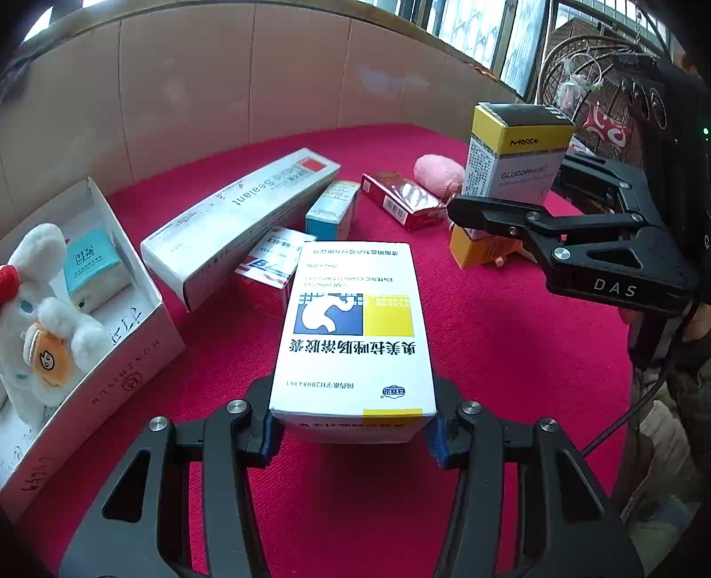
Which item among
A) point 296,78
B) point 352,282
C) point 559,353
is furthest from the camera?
point 296,78

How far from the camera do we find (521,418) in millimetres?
137

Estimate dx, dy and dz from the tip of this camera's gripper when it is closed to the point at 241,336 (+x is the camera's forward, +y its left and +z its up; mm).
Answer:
(26, 67, 7)

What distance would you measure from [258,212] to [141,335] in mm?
106

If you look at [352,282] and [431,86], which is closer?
[352,282]

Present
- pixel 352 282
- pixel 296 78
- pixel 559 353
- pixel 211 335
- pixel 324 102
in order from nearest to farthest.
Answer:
pixel 352 282 → pixel 211 335 → pixel 559 353 → pixel 296 78 → pixel 324 102

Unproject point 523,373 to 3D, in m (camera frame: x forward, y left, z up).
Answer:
(0.161, -0.122, -0.058)

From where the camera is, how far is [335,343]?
3.44 inches

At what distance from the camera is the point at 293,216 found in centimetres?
20.4

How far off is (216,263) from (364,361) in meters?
0.111

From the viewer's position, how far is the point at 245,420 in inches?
2.86

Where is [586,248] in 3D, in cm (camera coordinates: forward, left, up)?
(8.2, -9.7, 1.8)

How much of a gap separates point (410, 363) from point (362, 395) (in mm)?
18

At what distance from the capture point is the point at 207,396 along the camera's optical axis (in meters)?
0.126

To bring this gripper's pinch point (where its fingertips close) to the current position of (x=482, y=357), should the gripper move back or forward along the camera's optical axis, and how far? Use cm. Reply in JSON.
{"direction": "forward", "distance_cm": 3.7}

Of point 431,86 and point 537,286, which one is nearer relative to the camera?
point 537,286

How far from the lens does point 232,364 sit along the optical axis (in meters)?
0.143

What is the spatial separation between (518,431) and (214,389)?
0.144m

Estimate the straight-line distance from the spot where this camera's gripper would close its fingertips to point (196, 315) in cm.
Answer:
10.9

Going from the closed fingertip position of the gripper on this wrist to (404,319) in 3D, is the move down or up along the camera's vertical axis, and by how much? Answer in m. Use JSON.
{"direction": "up", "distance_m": 0.025}

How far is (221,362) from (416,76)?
0.757 metres

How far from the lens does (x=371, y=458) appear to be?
0.387ft

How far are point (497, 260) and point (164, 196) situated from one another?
37.4cm

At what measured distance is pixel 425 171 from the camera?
304 mm

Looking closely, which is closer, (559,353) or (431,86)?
(559,353)

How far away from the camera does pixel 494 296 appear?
8.31 inches

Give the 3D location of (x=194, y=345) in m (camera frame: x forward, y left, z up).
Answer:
(0.146, 0.097, -0.033)
